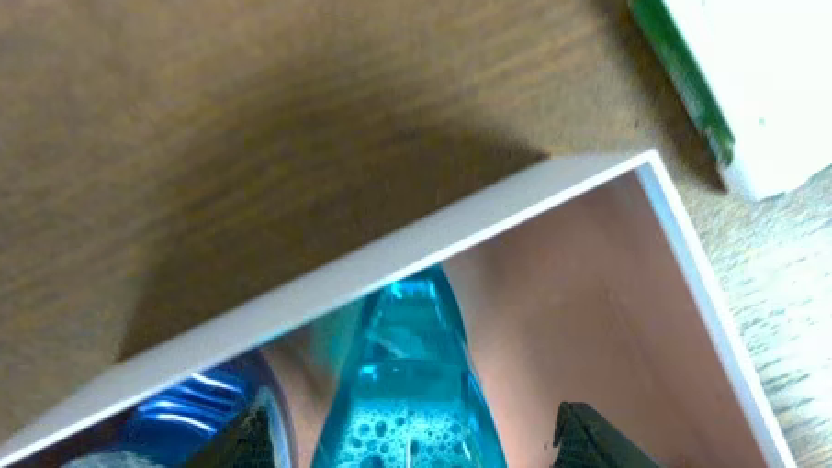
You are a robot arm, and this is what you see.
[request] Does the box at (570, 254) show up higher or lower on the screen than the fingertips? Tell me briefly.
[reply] In the shot, the box at (570, 254) appears higher than the fingertips.
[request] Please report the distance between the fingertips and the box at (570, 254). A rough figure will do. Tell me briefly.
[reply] I'd put it at 149 mm.
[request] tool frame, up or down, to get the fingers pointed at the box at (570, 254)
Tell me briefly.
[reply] Move the gripper down.
